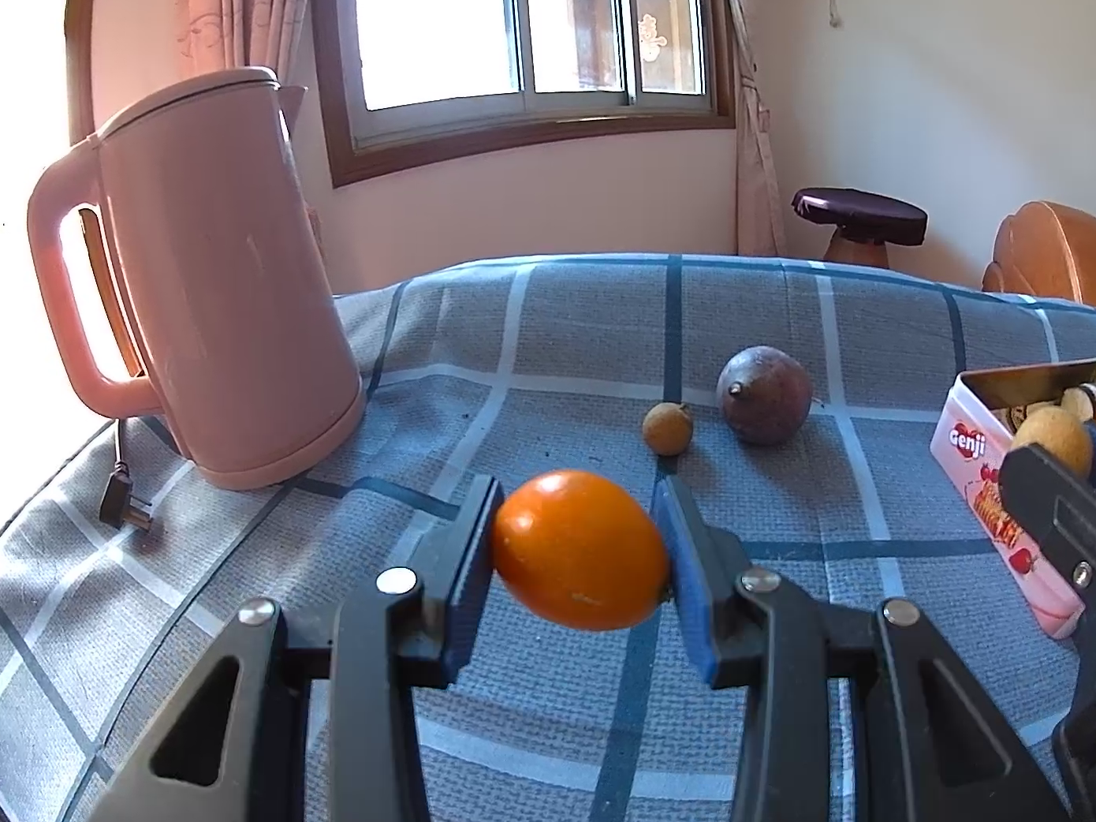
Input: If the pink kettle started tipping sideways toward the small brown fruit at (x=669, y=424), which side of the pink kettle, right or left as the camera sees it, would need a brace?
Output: right
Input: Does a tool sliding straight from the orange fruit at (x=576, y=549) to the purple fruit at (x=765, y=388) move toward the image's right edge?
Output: yes
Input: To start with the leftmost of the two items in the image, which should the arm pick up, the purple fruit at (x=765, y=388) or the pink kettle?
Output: the pink kettle
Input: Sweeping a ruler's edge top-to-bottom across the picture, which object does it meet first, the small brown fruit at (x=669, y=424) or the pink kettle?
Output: the pink kettle
